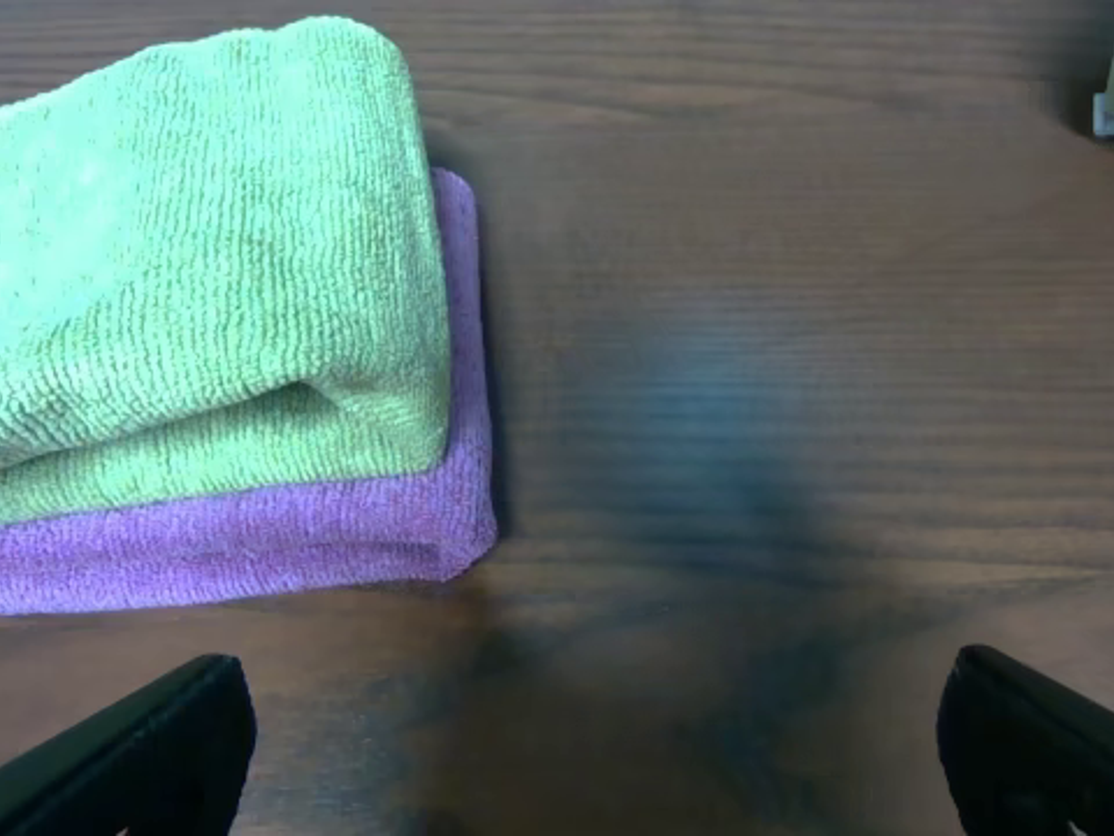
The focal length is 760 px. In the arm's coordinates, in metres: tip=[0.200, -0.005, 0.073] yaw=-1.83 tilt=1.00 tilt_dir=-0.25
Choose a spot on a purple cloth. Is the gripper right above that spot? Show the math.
Purple cloth: pixel (284, 537)
Going straight down, the gripper lands at: (575, 768)
Error right in the image ≈ -0.066 m
Error up in the image ≈ 0.043 m
Image right, in the arm's axes = (cos(yaw), sin(yaw)) = (cos(-1.83), sin(-1.83)) = (-0.256, -0.967)
Image up, in the arm's axes = (-sin(yaw), cos(yaw)) = (0.967, -0.256)
Move = error right × image right + error up × image up = -0.066 × (-0.256, -0.967) + 0.043 × (0.967, -0.256) = (0.058, 0.053) m
Target = tip + move = (0.200, -0.005) + (0.058, 0.053) = (0.258, 0.048) m
Length of the move = √(0.058² + 0.053²) = 0.079 m
Lined up (within 0.02 m)? 0.079 ≥ 0.02, so no
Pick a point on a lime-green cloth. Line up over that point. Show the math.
Lime-green cloth: pixel (140, 289)
Going straight down, the gripper lands at: (575, 768)
Error right in the image ≈ -0.078 m
Error up in the image ≈ 0.067 m
Image right, in the arm's axes = (cos(yaw), sin(yaw)) = (cos(-1.83), sin(-1.83)) = (-0.256, -0.967)
Image up, in the arm's axes = (-sin(yaw), cos(yaw)) = (0.967, -0.256)
Move = error right × image right + error up × image up = -0.078 × (-0.256, -0.967) + 0.067 × (0.967, -0.256) = (0.085, 0.058) m
Target = tip + move = (0.200, -0.005) + (0.085, 0.058) = (0.285, 0.053) m
Length of the move = √(0.085² + 0.058²) = 0.103 m
Lined up to begin with (within 0.02 m)? 0.103 ≥ 0.02, so no
